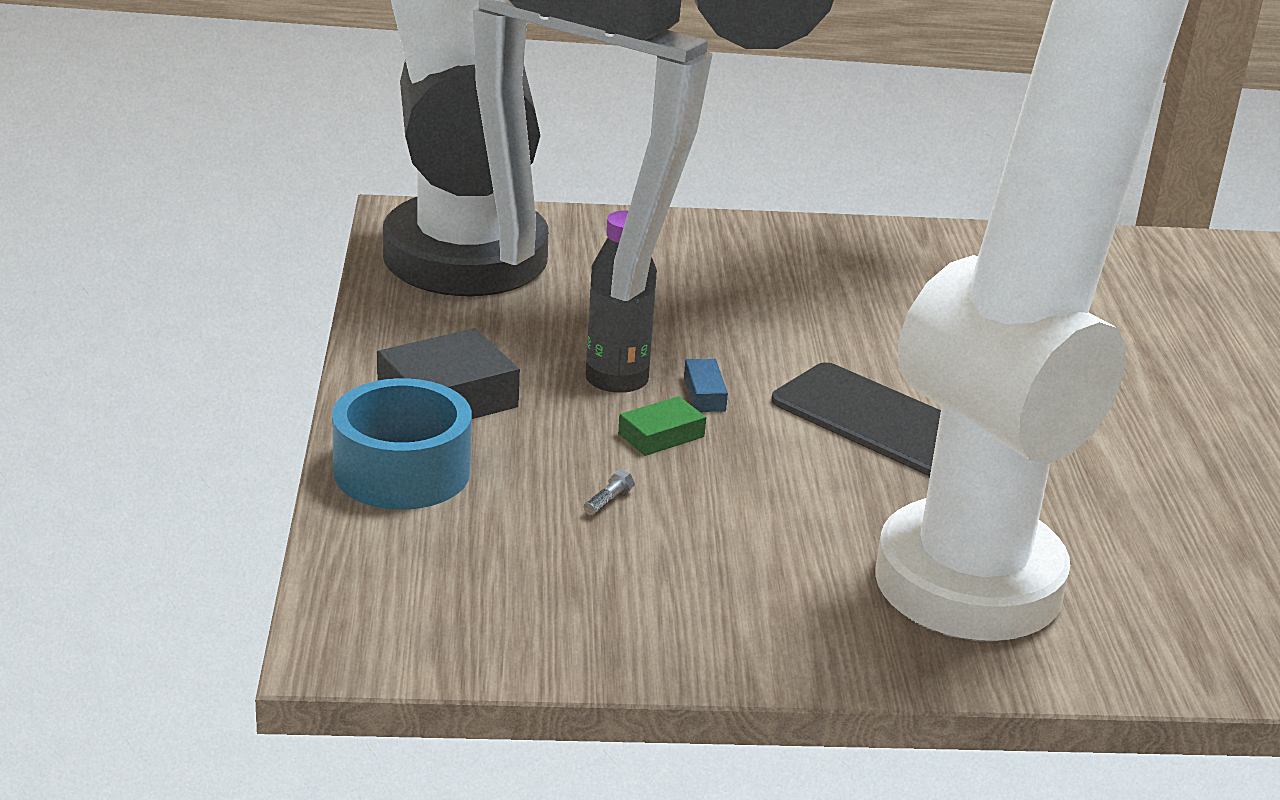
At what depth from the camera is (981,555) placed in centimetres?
122.7

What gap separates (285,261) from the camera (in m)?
3.55

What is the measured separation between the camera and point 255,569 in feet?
8.96

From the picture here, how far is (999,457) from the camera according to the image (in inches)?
46.81

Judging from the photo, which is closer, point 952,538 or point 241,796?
point 952,538

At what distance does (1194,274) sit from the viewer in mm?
1715

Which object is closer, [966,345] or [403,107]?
[966,345]

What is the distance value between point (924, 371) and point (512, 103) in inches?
15.41

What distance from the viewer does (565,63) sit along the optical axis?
14.765 ft

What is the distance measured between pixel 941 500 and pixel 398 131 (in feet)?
9.92

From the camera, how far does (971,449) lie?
119.4 centimetres

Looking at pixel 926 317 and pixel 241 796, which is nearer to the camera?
pixel 926 317

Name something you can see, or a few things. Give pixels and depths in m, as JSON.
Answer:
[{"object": "box", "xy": [457, 369], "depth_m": 1.420}, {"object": "block", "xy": [661, 425], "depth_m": 1.401}]

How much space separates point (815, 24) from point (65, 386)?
2.04 metres

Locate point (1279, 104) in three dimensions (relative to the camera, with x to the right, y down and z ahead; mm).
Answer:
(1515, -700, 4565)

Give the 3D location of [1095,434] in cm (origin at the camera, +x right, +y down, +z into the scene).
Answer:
(34.6, 2.6, 146.5)

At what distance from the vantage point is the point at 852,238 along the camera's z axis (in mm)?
1734

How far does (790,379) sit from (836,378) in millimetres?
37
